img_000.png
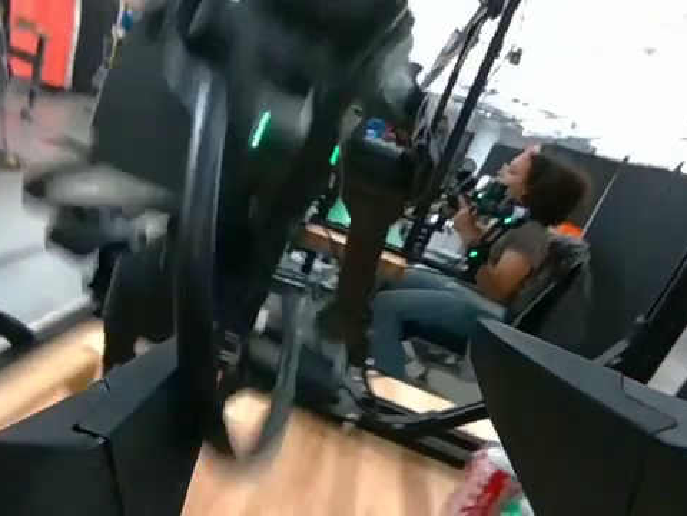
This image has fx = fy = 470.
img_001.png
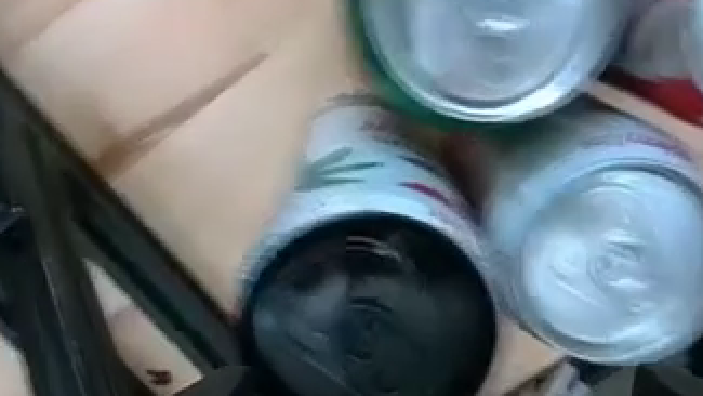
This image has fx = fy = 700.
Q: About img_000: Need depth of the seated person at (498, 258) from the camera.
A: approx. 5.6 ft
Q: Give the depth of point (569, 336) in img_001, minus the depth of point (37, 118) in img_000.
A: -15.0 ft
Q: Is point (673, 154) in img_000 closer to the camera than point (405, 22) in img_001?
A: no
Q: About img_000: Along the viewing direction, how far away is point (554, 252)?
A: approx. 5.6 ft
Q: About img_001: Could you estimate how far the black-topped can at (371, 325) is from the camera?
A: approx. 0.5 ft
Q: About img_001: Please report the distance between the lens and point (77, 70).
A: approx. 0.9 ft
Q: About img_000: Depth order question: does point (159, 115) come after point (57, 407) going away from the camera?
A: yes
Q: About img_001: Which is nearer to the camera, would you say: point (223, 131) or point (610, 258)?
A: point (610, 258)
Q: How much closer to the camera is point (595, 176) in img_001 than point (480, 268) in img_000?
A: 5.3 ft
